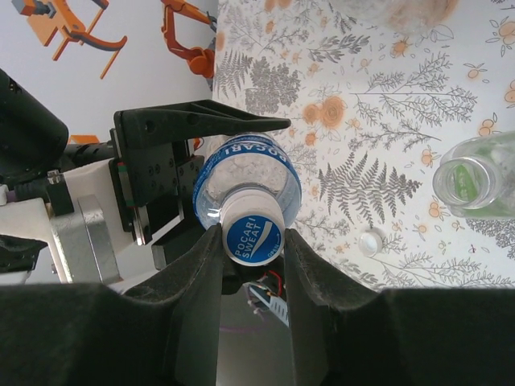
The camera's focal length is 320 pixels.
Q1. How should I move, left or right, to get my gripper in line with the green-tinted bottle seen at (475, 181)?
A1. right

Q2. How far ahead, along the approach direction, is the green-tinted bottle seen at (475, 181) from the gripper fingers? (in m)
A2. Looks like 0.042 meters.

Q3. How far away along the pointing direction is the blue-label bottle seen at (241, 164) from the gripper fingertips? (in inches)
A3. Roughly 1.6 inches ahead of the tips.

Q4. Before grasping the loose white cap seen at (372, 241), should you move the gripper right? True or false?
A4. True

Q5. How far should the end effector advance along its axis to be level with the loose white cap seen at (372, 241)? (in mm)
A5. 137 millimeters or so.

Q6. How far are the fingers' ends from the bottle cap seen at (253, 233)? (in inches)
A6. About 0.4 inches.

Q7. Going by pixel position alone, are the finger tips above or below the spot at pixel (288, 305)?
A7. In the image, the finger tips are above the spot at pixel (288, 305).

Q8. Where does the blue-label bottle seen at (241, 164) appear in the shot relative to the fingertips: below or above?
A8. In the shot, the blue-label bottle seen at (241, 164) is above the fingertips.

